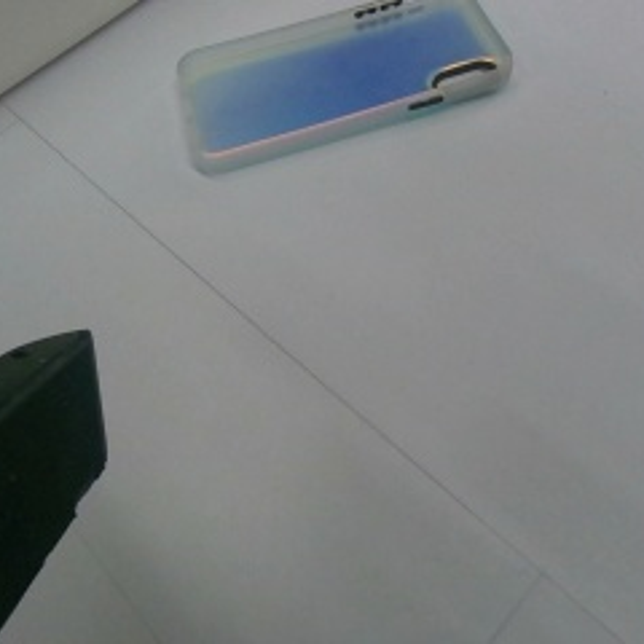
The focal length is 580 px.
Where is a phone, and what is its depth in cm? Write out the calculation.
Position in the image: (342, 81)
Endpoints: (184, 118), (494, 29)
Span in the image = sqrt((494 - 184)^2 + (118 - 29)^2) = 323 px
Real span ≈ 15.3 cm
Distance = focal length * real span / span in the image = 580 * 15.3 / 323 = 27.5 cm
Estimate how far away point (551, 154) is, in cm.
23.8
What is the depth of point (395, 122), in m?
0.258
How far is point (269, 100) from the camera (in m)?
0.268
